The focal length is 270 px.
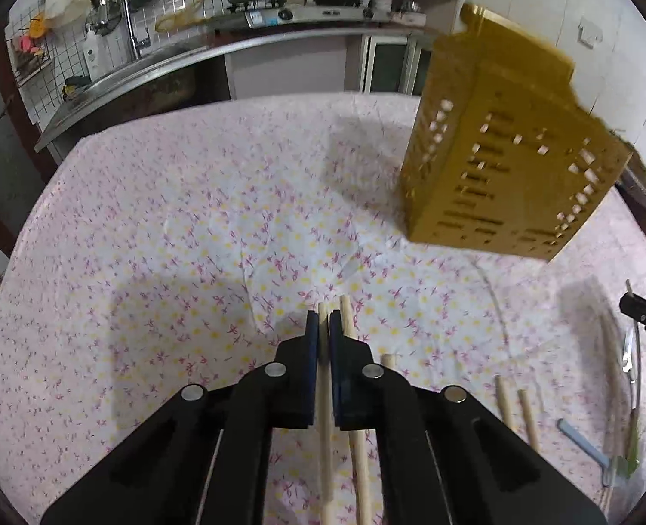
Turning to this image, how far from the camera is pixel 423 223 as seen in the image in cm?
16.8

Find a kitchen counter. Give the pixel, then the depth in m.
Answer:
[159,66], 0.472 m

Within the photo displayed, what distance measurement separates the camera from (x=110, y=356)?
0.413 ft

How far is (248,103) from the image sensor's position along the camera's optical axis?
0.294 metres

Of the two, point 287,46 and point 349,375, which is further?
point 287,46

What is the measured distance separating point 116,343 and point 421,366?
0.638ft

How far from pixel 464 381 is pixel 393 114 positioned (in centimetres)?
29.8

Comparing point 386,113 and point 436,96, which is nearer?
point 436,96

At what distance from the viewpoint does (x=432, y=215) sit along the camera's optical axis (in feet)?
0.529

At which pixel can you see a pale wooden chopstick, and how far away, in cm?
(323,414), 10.7 cm

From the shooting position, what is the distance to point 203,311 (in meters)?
0.150

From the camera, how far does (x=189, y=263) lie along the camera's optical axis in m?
0.166

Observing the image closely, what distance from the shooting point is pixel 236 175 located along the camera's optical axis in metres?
0.212

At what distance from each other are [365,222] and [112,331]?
199 mm

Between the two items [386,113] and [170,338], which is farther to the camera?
[386,113]

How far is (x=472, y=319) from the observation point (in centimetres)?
15.4

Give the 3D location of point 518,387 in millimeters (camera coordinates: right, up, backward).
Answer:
(131, -85, -128)

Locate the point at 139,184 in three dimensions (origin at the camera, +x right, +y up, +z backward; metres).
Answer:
(-0.181, 0.075, -0.208)

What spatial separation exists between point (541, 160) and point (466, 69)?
0.071m

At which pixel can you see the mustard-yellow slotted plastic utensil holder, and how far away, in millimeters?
(508, 160), 114 millimeters
